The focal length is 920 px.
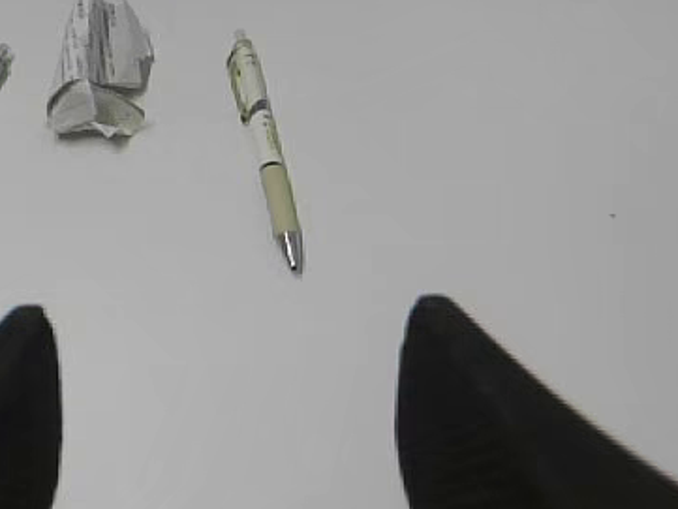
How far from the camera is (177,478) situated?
34.6 centimetres

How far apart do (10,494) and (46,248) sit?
31.4 centimetres

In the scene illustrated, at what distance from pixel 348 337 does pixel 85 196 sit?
0.137 metres

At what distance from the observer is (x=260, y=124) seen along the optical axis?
0.428 meters

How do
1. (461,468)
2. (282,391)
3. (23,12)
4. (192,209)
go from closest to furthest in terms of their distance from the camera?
1. (461,468)
2. (282,391)
3. (192,209)
4. (23,12)

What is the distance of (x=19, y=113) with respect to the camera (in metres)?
0.437

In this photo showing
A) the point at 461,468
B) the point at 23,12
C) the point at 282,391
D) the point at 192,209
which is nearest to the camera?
the point at 461,468

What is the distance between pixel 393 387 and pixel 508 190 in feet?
0.368

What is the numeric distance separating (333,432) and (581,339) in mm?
108

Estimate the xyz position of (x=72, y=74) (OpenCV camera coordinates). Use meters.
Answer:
(-0.122, -0.082, 0.408)

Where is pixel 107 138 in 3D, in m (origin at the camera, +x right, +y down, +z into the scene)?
(-0.109, -0.055, 0.424)

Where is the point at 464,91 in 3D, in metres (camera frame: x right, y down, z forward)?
(0.061, -0.080, 0.456)

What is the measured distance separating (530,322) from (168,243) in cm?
15.5

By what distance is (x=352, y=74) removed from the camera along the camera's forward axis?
45.9 cm

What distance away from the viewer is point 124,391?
1.188 ft

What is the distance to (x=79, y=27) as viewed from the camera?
413 mm

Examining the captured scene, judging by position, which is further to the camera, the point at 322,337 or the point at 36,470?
the point at 322,337

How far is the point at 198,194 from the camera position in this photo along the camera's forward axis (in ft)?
1.361

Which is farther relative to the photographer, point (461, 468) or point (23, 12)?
point (23, 12)

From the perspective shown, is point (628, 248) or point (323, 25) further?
point (323, 25)

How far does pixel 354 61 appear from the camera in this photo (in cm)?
46.5

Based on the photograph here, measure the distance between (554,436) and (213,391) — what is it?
0.286 meters

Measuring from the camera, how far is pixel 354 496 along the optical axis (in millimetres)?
346
